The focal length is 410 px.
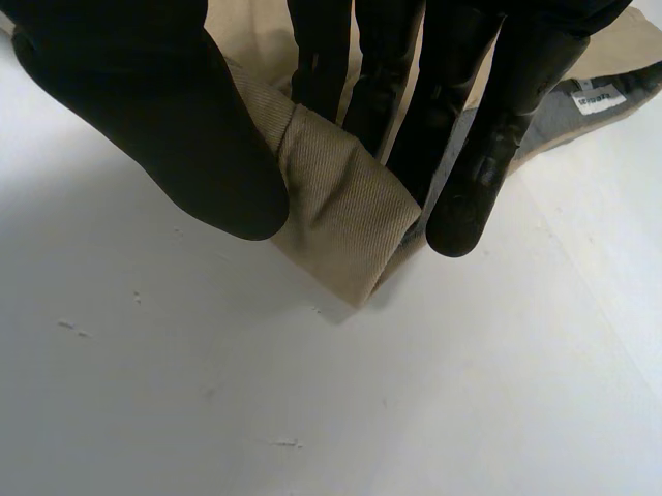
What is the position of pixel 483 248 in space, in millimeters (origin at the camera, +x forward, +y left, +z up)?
(179, -69, -2)

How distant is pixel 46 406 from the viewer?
0.102 meters

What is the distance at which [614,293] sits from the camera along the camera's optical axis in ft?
0.689

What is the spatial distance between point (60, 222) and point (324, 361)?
0.291 ft

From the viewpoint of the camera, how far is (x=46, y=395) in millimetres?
102

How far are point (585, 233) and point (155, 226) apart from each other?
214mm

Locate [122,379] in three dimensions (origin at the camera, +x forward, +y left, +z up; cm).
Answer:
(10.9, 5.5, -3.7)

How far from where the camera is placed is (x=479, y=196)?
0.118m

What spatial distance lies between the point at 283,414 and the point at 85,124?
109 millimetres

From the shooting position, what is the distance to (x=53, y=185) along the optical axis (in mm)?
118

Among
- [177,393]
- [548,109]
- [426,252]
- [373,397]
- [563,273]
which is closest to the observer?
[177,393]

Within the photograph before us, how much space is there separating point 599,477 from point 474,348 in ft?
0.251

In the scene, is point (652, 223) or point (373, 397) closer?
point (373, 397)

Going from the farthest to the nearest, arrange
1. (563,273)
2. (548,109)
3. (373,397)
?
1. (548,109)
2. (563,273)
3. (373,397)

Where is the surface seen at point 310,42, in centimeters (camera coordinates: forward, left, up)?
(14.3, 0.6, 7.1)

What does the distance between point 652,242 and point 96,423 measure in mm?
299

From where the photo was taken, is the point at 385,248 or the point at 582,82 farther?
the point at 582,82

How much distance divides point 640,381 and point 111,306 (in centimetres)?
23.2

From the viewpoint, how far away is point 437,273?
0.534 feet

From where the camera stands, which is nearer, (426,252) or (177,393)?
(177,393)

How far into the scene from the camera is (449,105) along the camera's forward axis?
0.131 metres

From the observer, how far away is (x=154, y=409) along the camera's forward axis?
11.0 cm

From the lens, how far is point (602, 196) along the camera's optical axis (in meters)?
0.241
